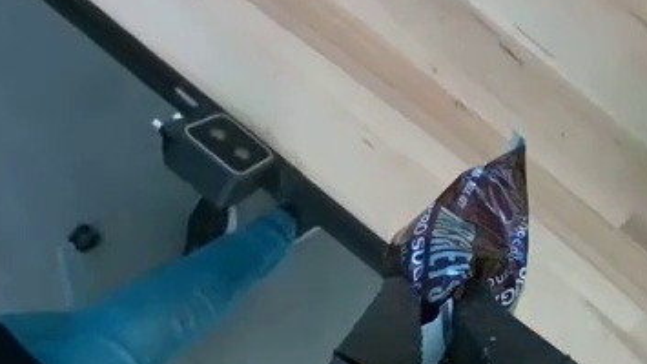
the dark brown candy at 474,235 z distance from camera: 11.3 centimetres
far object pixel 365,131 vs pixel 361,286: pixel 361,286
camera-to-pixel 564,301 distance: 33.5 centimetres
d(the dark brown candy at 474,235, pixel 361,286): 118.1 centimetres
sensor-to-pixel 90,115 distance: 142.6 centimetres
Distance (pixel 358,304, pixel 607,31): 105.2 centimetres
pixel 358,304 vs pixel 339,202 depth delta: 91.3 centimetres
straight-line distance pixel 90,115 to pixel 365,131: 121.0 centimetres
